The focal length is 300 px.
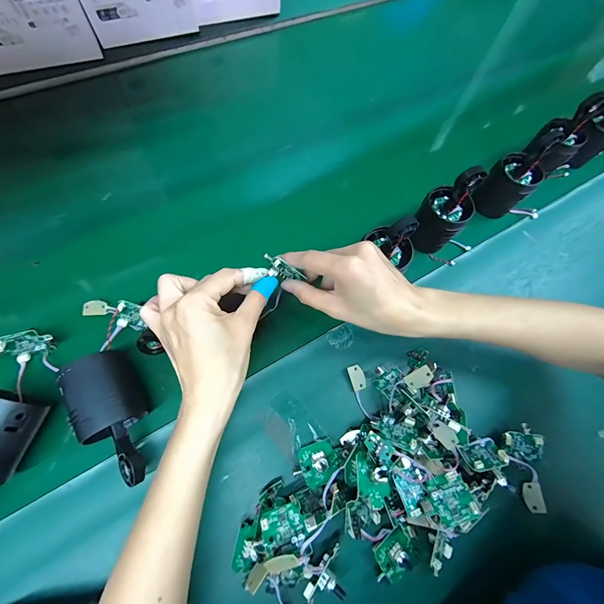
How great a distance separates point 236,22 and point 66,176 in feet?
1.422

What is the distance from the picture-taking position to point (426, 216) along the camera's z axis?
0.374 metres

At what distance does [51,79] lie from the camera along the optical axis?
0.446 meters

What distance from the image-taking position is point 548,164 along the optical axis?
44.1cm

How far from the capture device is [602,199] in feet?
1.477

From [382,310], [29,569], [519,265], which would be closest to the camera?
[382,310]

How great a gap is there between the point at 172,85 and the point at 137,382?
55.4cm

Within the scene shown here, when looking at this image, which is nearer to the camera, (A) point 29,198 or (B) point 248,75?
(A) point 29,198

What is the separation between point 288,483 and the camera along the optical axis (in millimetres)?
285

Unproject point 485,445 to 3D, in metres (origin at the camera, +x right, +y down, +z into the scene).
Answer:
(0.181, 0.142, 0.297)

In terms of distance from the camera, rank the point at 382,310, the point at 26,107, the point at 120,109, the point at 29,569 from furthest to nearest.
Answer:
the point at 120,109, the point at 26,107, the point at 29,569, the point at 382,310

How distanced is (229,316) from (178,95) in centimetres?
56.8

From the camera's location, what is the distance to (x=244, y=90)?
2.320 ft

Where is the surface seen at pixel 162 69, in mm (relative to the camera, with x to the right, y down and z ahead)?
(-242, -405, 522)

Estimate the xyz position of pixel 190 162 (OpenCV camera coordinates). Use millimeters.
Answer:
(-281, -350, 754)

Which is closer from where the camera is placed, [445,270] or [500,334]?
[500,334]

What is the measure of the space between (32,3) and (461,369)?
68.2 cm

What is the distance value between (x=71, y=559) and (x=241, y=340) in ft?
1.044

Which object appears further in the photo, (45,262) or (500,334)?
(45,262)

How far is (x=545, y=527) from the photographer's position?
0.303 metres

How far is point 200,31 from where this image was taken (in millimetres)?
488

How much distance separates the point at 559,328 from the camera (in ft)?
0.862

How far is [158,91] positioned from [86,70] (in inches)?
4.84
